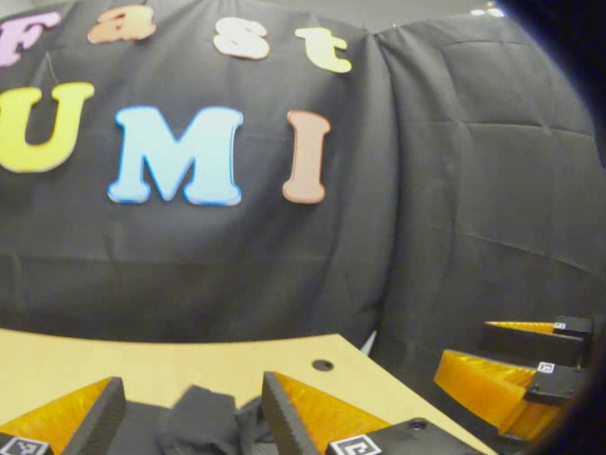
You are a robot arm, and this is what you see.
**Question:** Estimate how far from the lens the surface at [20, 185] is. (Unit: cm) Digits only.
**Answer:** 54.6

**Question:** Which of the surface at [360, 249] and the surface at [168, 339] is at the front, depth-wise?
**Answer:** surface at [168, 339]

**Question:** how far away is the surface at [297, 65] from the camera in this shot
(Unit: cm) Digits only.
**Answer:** 84.1

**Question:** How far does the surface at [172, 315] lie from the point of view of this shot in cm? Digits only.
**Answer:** 73.5

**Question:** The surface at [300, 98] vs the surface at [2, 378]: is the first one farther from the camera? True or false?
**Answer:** True

